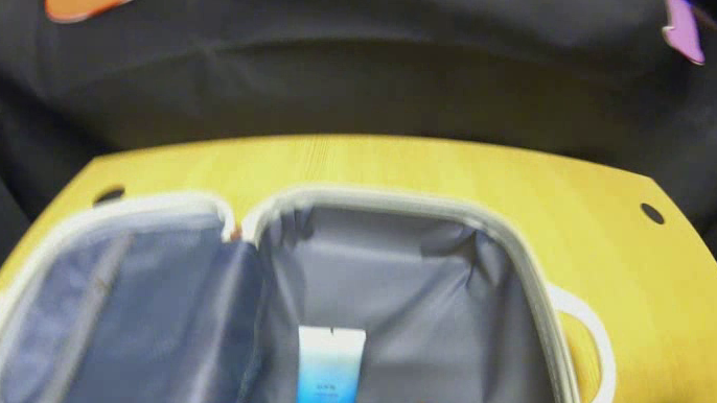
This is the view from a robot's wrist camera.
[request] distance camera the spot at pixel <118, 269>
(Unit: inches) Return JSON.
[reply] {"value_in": 8.3}
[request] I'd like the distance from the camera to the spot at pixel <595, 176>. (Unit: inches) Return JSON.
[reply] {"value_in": 18.5}
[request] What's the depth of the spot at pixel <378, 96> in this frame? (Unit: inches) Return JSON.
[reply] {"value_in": 17.8}
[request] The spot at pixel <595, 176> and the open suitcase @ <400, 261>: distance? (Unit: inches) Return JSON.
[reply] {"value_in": 17.2}
